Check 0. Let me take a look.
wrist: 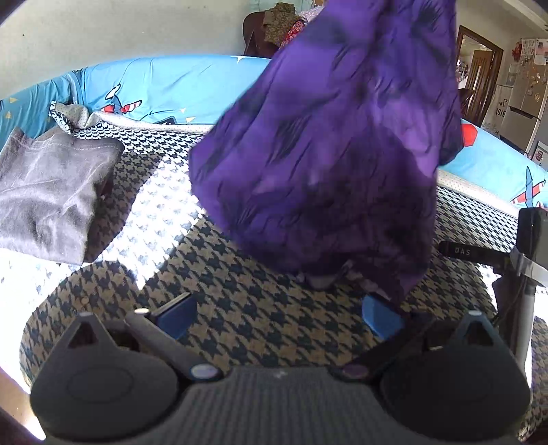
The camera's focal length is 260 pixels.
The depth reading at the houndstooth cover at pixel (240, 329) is 0.200 meters.
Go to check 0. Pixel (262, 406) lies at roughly 0.047 meters from the camera.
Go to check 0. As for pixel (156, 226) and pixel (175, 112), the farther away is pixel (175, 112).
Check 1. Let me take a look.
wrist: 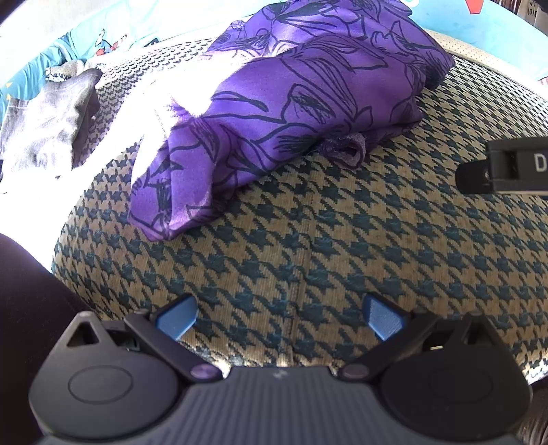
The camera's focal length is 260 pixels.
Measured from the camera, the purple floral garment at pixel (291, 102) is 0.142 meters away.
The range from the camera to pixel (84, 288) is 0.175 meters.
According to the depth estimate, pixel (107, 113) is 0.295 meters from the camera.
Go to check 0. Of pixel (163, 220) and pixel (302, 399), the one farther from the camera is pixel (163, 220).
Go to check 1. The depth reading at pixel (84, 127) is 0.255 meters.
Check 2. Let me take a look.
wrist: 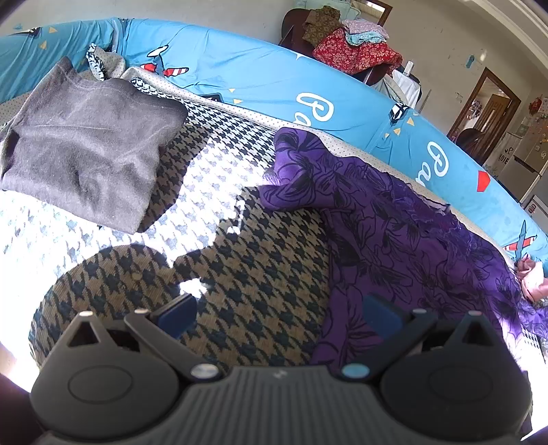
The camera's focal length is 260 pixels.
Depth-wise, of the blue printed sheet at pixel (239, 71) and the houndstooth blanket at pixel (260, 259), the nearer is the houndstooth blanket.
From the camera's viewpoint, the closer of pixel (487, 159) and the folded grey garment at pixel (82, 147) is the folded grey garment at pixel (82, 147).
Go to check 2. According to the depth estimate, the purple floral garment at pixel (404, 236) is 0.371 meters from the camera.
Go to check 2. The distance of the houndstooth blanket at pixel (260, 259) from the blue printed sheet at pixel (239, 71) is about 0.435 meters.
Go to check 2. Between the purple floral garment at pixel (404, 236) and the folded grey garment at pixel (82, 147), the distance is 0.445 meters.
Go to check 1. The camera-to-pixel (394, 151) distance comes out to 0.200 meters.
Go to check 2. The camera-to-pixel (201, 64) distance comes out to 0.452 meters.
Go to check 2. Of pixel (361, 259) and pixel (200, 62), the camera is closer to pixel (361, 259).
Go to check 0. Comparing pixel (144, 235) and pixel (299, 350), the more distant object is pixel (144, 235).
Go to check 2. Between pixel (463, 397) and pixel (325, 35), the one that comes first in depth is pixel (463, 397).
